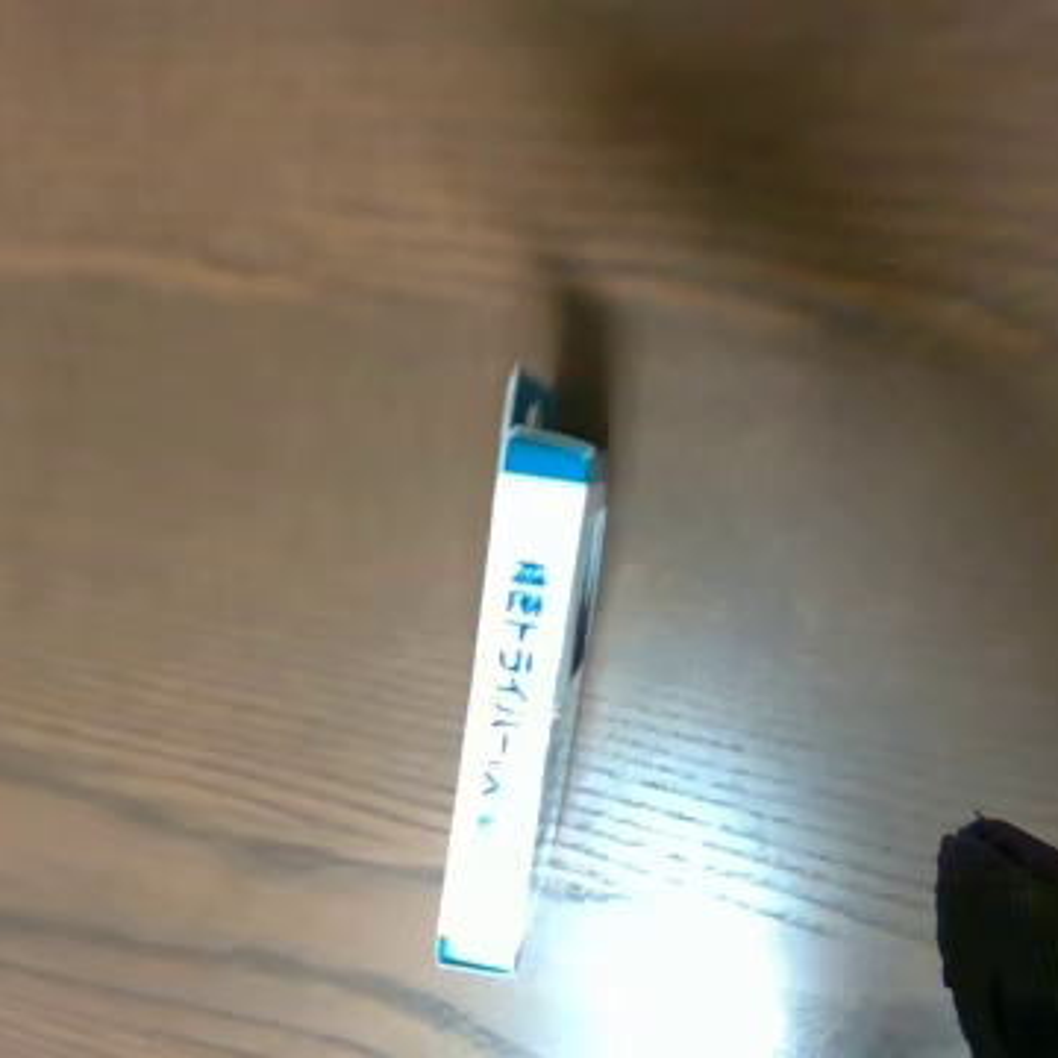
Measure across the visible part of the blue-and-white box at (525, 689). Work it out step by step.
Physical size ≈ 13.5 cm
Opposite edges: (489, 972), (559, 436)
Apparent size = √((559 − 489)² + (972 − 436)²) = 541 px
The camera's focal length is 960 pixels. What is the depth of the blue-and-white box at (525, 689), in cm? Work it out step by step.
Depth = focal length × physical size ÷ apparent size = 960 × 13.5 ÷ 541 = 24.0 cm
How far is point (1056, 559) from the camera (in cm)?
26.7
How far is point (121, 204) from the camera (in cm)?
33.7
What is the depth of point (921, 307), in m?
0.273
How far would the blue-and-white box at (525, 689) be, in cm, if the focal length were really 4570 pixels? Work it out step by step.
Depth = focal length × physical size ÷ apparent size = 4570 × 13.5 ÷ 541 = 114.0 cm
